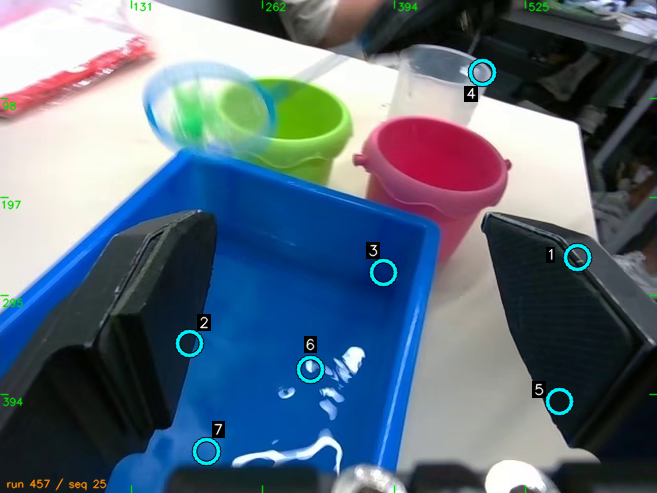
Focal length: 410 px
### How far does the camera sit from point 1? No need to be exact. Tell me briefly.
Depth: 7 cm.

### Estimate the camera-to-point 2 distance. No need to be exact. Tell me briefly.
8 cm.

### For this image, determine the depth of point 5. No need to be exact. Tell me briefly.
It's roughly 7 cm from the lens.

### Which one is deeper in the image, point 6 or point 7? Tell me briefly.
Probably point 6.

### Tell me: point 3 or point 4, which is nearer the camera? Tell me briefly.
Should be point 3.

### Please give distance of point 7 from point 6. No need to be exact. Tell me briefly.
Straight line: 8 cm.

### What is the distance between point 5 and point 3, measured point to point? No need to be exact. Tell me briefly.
Around 22 cm.

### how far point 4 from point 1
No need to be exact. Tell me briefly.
Roughly 44 cm.

